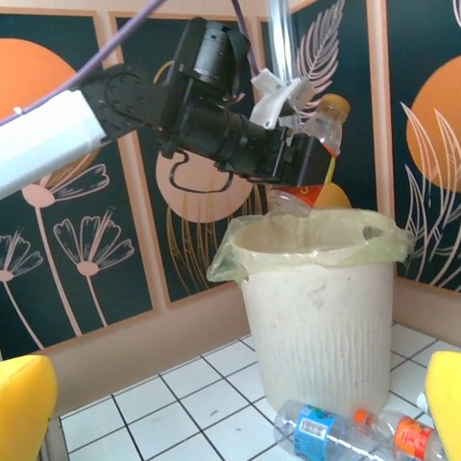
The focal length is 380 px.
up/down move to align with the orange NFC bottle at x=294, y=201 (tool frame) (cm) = down 9.5
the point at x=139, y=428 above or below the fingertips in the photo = below
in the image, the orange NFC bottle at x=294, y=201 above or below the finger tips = above
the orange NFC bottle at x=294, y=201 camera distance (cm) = 45.5
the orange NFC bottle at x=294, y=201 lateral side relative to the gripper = right
